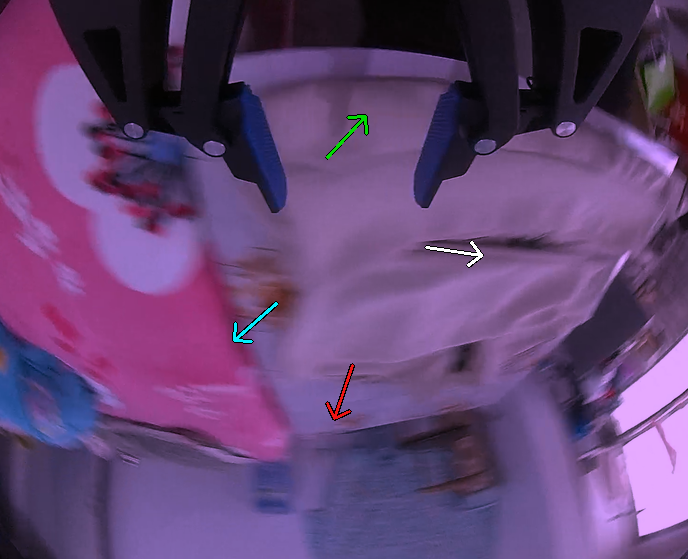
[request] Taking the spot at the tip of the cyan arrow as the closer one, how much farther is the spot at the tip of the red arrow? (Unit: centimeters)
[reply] 26.8 centimetres
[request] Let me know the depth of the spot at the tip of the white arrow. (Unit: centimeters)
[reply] 25.1 centimetres
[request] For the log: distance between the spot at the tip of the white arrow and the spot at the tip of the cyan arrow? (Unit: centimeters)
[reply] 29.2 centimetres
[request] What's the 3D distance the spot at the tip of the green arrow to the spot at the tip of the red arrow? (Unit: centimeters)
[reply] 60.5 centimetres
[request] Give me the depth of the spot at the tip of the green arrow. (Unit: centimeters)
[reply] 16.2 centimetres
